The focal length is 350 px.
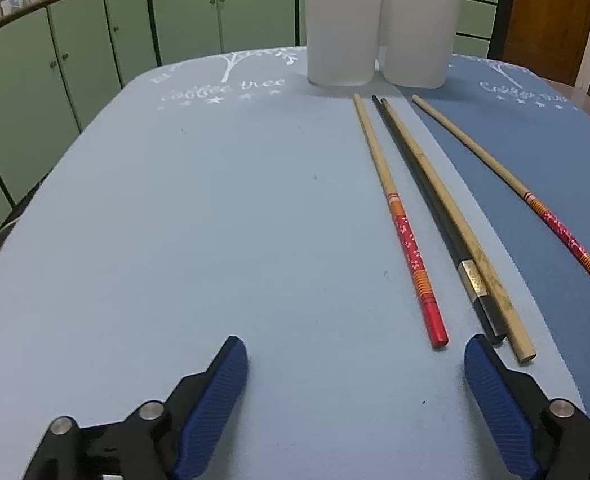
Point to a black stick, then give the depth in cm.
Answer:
(435, 213), 17.0 cm

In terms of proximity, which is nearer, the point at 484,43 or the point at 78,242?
the point at 78,242

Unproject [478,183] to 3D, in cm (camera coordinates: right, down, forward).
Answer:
(11.1, -3.6, 18.9)

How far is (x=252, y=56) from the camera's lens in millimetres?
391

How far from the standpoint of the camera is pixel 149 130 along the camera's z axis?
0.890 ft

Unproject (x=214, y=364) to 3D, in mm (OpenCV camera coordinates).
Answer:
(-26, 38, 101)

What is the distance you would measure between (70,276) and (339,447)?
161mm

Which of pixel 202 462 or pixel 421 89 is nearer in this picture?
pixel 202 462

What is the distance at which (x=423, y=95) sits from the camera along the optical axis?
28.8cm

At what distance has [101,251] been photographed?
0.568ft

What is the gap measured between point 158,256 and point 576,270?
0.216 metres

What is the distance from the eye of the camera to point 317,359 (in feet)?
0.400

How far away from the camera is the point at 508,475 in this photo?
3.12 inches

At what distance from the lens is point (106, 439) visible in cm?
6.7

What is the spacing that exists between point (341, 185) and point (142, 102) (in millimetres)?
261

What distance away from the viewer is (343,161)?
0.212m

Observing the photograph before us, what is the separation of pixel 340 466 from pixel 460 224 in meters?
0.125

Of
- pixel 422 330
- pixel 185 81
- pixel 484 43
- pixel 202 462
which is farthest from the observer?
pixel 484 43

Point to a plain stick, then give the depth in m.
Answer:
[460, 230], 0.156 m
